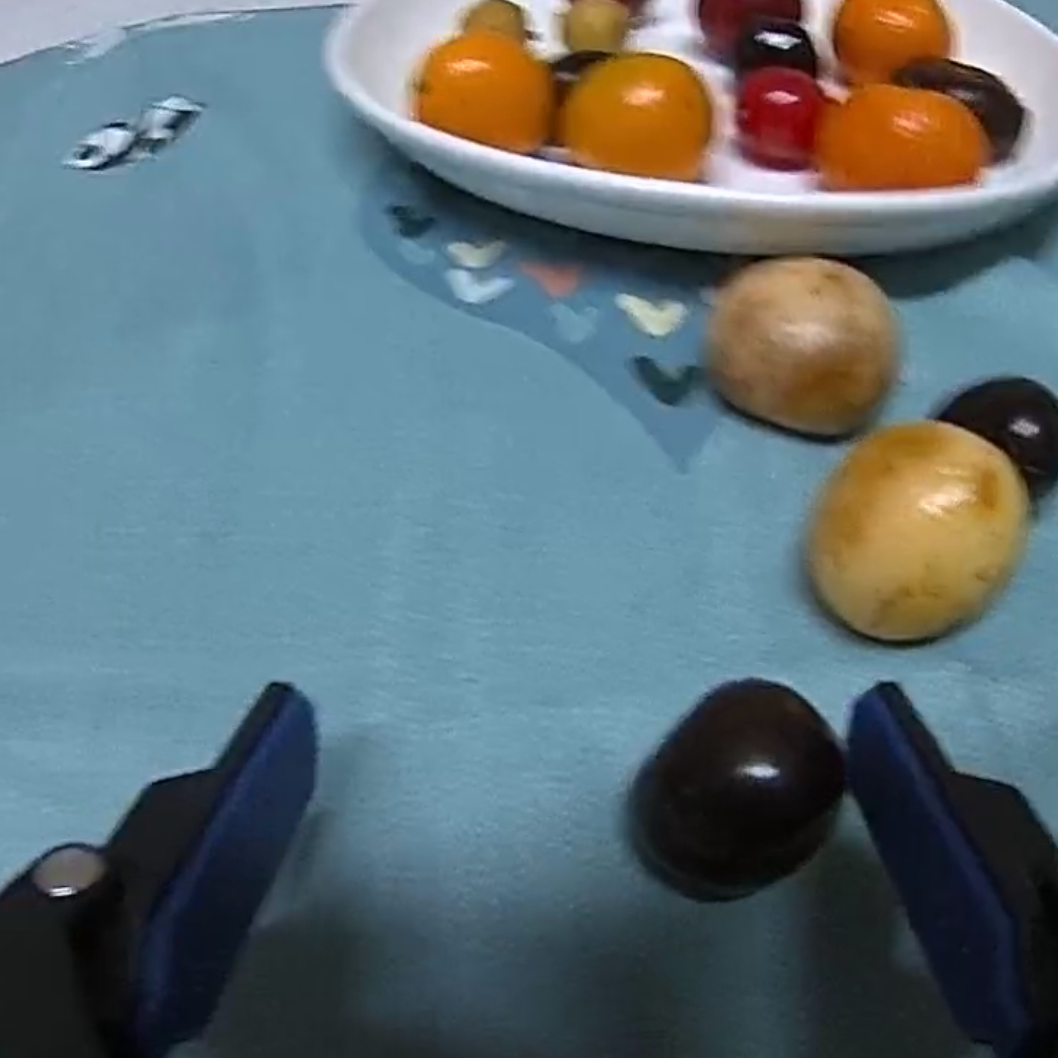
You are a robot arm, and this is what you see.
To focus on the dark plum instead of the paler tan fruit @ column 803, row 346, should a photographer set the lens farther or nearer? Return JSON.
Answer:
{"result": "nearer"}
If I exchange the positions of the yellow-brown round fruit @ column 920, row 533 and the dark plum, which way does the dark plum travel in this photo, left or right? Return JSON.
Answer:
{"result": "right"}
With scissors working down from the picture's top, which of the paler tan fruit @ column 803, row 346 or the dark plum do they reach first? Return JSON.
Answer:
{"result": "the paler tan fruit"}
Viewed from the camera, which direction does the yellow-brown round fruit @ column 920, row 533 move if it trades places with the dark plum: left or right? Return JSON.
Answer:
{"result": "left"}
